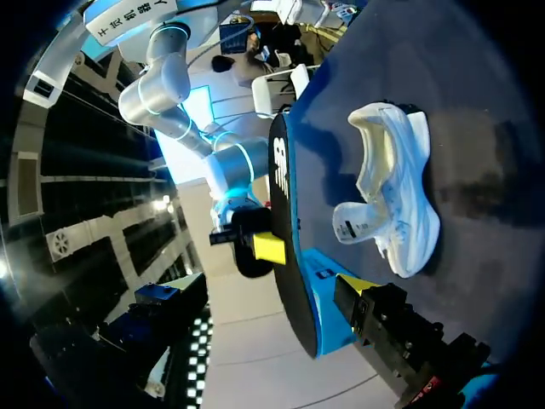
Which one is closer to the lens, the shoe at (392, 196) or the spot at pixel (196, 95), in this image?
The shoe at (392, 196).
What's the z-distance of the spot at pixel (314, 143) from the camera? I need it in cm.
60 cm.
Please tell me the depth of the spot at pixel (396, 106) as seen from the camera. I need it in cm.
22 cm.
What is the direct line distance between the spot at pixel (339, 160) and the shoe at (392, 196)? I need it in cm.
31 cm.
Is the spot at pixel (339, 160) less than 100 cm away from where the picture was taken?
Yes.
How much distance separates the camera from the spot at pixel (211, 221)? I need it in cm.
244 cm.
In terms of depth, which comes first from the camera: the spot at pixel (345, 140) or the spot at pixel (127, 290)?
The spot at pixel (345, 140).
